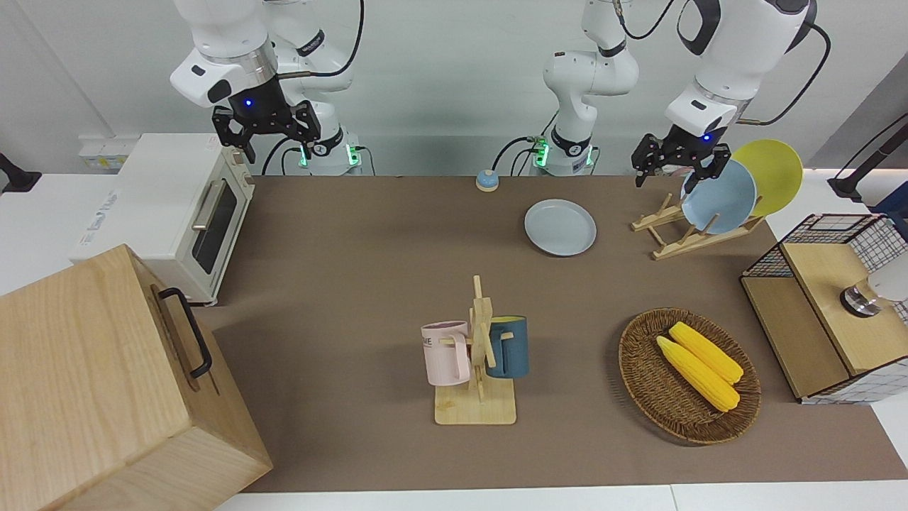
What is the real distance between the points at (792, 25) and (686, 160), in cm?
24.5
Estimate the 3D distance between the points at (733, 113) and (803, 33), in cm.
14.6
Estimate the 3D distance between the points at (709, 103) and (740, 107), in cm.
4.7
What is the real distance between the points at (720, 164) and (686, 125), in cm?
17.0
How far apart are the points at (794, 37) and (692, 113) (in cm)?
18.5
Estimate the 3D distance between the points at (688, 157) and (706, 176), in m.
0.067
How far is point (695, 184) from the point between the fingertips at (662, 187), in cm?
5.5
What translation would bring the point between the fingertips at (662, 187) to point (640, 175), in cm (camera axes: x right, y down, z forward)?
-5.0, -1.7, -2.3
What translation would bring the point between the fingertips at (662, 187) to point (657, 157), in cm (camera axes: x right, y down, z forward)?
-2.9, -4.6, -4.4
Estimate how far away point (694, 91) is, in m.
0.649
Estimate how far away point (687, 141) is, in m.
0.701
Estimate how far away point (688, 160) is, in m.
0.755
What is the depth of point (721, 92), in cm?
62.1
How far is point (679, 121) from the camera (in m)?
0.642
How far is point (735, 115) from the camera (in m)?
0.648
